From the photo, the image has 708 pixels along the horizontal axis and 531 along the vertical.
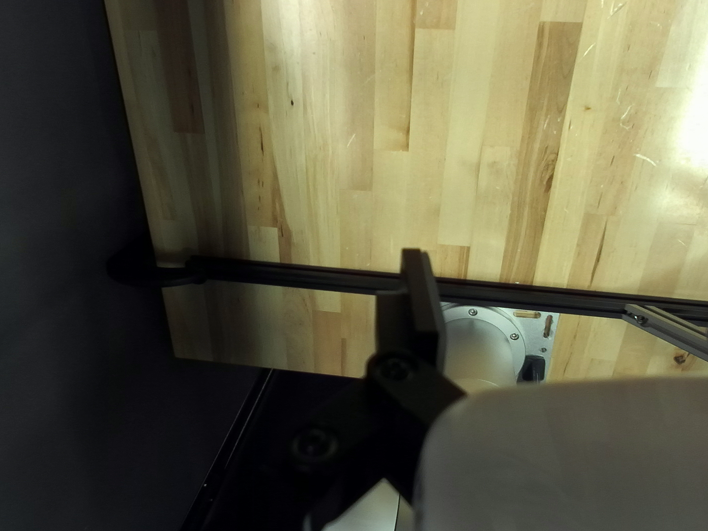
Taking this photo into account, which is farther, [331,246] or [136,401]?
[136,401]

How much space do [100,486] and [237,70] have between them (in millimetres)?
484

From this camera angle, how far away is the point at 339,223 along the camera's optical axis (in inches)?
22.34

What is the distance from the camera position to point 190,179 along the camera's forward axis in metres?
0.575

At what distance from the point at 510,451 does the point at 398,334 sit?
52mm

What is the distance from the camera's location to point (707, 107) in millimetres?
453

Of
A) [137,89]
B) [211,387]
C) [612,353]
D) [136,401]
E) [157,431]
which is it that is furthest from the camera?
[211,387]

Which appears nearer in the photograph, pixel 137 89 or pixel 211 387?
pixel 137 89

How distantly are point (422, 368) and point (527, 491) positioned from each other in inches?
1.55

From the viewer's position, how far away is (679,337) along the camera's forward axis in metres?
0.490

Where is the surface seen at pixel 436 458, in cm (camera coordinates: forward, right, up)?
(7.1, 1.1, -2.6)

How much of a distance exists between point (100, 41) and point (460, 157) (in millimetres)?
389

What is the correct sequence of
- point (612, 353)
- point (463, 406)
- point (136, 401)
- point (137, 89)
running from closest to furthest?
1. point (463, 406)
2. point (137, 89)
3. point (612, 353)
4. point (136, 401)

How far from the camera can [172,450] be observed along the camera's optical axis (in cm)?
76.0

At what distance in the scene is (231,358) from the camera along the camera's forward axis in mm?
684

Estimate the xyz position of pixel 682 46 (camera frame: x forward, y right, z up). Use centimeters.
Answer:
(43.6, 27.5, 18.3)

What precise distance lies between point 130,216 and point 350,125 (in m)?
0.295

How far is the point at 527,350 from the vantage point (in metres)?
0.592

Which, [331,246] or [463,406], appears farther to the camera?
[331,246]

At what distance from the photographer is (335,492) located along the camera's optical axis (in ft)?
0.305

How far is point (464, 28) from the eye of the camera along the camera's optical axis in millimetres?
459

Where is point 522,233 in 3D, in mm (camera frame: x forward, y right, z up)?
(536, 174, 33)

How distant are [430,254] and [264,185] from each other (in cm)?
19.4
